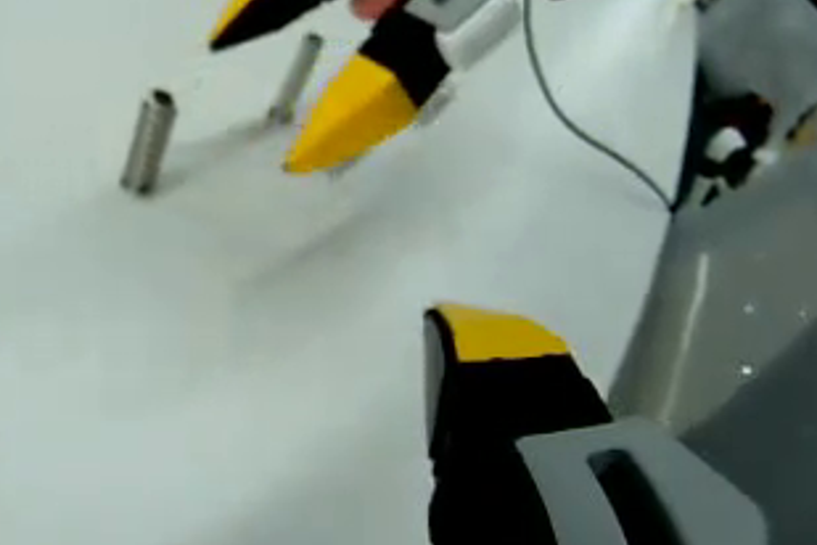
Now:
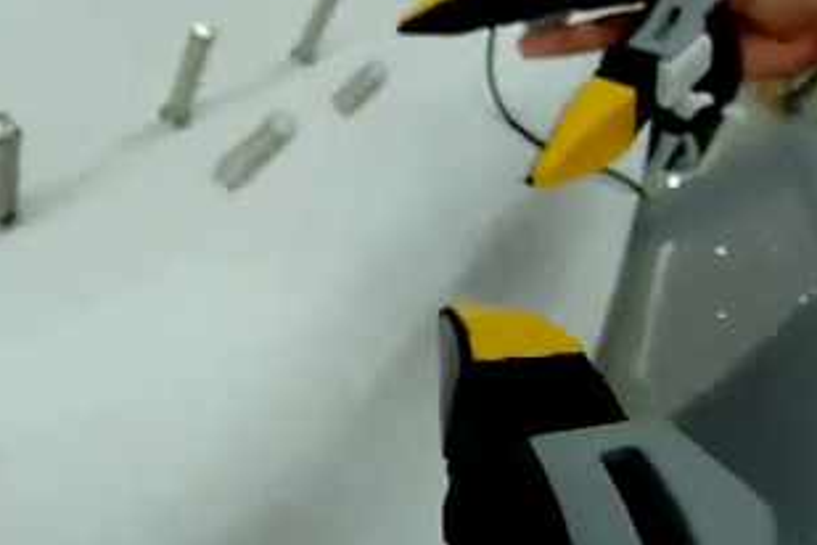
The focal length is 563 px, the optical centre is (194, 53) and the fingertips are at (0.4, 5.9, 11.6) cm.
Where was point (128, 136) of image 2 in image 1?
[241, 128]
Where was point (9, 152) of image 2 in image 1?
[163, 124]
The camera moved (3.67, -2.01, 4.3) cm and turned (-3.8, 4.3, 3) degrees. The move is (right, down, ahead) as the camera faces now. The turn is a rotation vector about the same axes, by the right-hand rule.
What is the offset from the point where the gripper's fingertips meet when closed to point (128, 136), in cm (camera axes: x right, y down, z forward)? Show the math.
Same point in image 1: (241, 128)
Lens distortion: small
Corrected for the turn = (241, 128) rotated by (3.8, -4.3, -3) degrees = (201, 89)
Disparity in x = 201 − 128 = 73 px
Pixels from centre = 201 − 194 = 7 px
Depth = (focal length × move right − pixels from centre × move ahead) ÷ disparity = (563 × 3.67 − 7 × 4.3) ÷ 73 = (2066.21 − 30.1) ÷ 73 = 2036.11 ÷ 73 = 27.9 cm
Right of the camera = (x − centre x) × depth ÷ focal length = (128 − 194) × 27.9 ÷ 563 = -3.3 cm
Down from the camera = (y − centre y) × depth ÷ focal length = (136 − 53) × 27.9 ÷ 563 = 4.1 cm
Offset = (right, down, depth) − fingertips = (-3.3, 4.1, 27.9) − (0.4, 5.9, 11.6) = (-3.7, -1.8, 16.3) cm
Between the fingers? no
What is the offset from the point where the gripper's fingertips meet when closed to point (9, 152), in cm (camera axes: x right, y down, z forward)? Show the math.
Same point in image 1: (163, 124)
Lens distortion: too large to triangulate
Estimated depth ≈ 18.9 cm
Right of the camera ≈ -6.5 cm
Down from the camera ≈ 3.5 cm
Offset = (right, down, depth) − fingertips = (-6.5, 3.5, 18.9) − (0.4, 5.9, 11.6) = (-6.9, -2.4, 7.3) cm
Between the fingers? no
